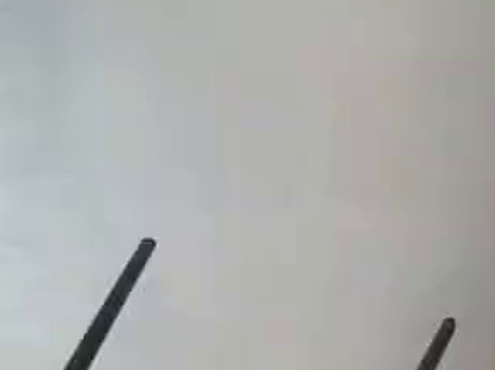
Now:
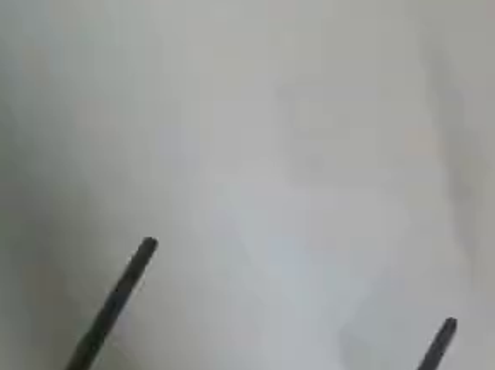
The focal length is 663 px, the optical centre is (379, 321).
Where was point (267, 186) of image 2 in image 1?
out of view
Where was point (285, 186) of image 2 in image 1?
out of view
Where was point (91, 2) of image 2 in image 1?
out of view
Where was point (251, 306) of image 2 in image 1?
out of view
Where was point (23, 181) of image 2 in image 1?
out of view
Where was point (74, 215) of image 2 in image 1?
out of view
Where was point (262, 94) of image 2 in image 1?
out of view
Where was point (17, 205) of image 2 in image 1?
out of view
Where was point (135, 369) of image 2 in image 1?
out of view
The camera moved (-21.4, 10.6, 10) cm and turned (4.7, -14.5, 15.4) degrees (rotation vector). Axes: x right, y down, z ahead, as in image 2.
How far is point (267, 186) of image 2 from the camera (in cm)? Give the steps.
Match in image 1: out of view, so can't triangulate
Depth by eye ≈ 30.7 cm
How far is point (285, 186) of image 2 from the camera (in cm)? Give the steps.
Match in image 1: out of view, so can't triangulate
Depth by eye ≈ 30.6 cm
